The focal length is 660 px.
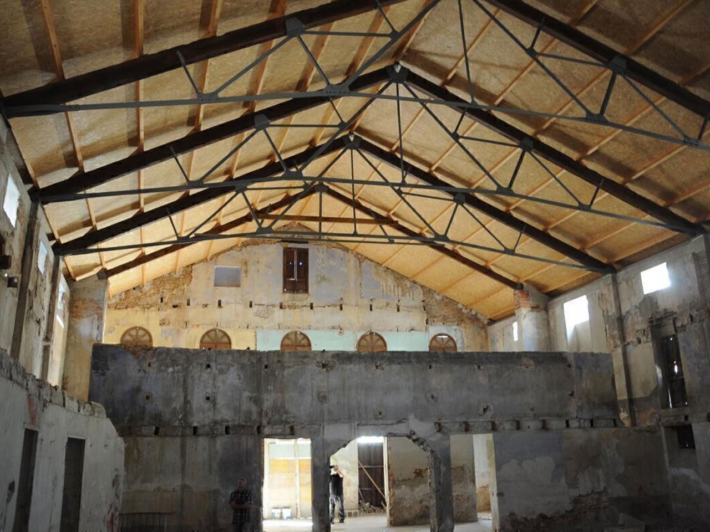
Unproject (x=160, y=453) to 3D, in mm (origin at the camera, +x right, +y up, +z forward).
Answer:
(-4665, -4506, 15938)

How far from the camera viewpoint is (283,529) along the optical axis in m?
19.6

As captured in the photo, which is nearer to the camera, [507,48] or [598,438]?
[507,48]

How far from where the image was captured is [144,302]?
24.2 metres

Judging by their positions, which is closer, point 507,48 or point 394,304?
point 507,48

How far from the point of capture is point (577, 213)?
18875 millimetres

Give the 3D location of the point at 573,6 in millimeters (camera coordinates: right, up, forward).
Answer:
(4295, 5103, 13070)

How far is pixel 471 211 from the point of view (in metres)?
21.0

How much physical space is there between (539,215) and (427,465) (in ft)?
26.7

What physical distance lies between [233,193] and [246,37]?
28.4 feet

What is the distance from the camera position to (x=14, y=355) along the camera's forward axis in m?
13.6

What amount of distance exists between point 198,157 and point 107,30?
20.2 feet

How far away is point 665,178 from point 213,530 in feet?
45.1

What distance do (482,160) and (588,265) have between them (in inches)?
201

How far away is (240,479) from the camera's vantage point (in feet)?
51.7

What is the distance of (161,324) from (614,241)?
15599mm

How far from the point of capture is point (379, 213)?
24266mm

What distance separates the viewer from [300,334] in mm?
25172

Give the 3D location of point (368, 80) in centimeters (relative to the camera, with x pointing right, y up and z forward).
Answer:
(35, 473, 1688)

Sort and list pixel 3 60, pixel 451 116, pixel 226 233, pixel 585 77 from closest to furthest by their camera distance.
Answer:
pixel 3 60, pixel 585 77, pixel 451 116, pixel 226 233

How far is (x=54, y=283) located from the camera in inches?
664

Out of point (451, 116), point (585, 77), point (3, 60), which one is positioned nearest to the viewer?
point (3, 60)

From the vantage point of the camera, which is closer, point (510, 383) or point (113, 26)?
point (113, 26)
